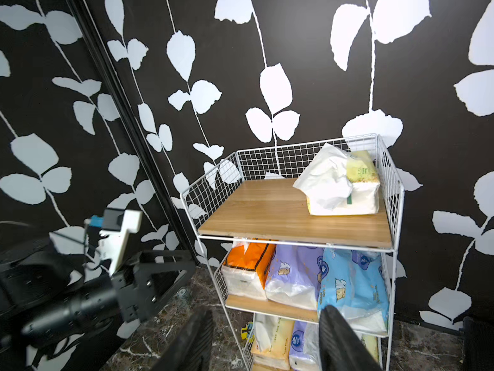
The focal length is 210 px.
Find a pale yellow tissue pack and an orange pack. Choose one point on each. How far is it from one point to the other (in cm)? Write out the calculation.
Pale yellow tissue pack: at (273, 357), depth ~ 49.6 cm
Orange pack: at (252, 260), depth ~ 41.0 cm
Offset in the image plane ~ 24.0 cm
Depth offset = 49.6 - 41.0 = 8.6 cm
Straight-line distance = sqrt(offset in the image plane**2 + depth offset**2) = sqrt(24.0**2 + 8.6**2) = 25.5 cm
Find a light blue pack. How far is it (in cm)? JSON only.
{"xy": [353, 288], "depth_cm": 33.1}
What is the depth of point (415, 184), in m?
0.430
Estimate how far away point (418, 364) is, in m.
0.480
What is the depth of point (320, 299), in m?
0.351
